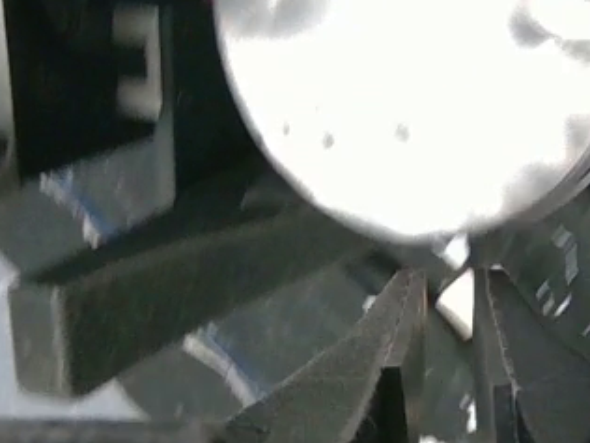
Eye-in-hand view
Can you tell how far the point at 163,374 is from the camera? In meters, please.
Approx. 0.318 meters
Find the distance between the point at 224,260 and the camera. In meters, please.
Approx. 0.157 meters
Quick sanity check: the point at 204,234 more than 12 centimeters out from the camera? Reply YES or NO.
YES
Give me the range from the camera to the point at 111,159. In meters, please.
Approx. 0.308 meters
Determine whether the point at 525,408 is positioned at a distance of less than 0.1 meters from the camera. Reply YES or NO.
YES
